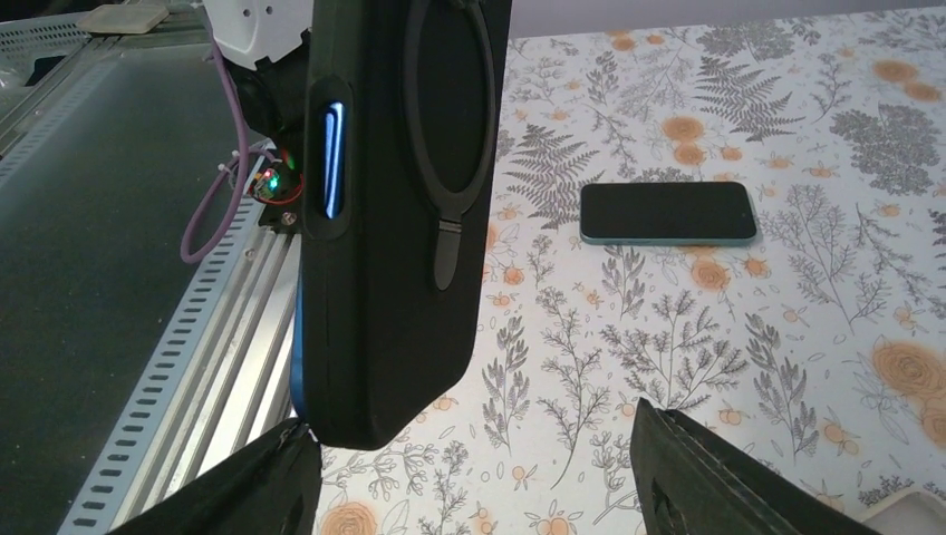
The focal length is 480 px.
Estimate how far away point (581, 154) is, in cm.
49.7
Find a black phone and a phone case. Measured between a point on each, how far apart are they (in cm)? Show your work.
Black phone: pixel (638, 212), depth ≈ 43.1 cm
Phone case: pixel (408, 55), depth ≈ 8.7 cm
Offset across the image ≈ 16.0 cm
Depth offset = 43.1 − 8.7 = 34.4 cm
Distance = √(offset across the image² + depth offset²) = √(16.0² + 34.4²) = 37.9 cm
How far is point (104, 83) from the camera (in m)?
0.727
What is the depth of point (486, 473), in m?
0.328
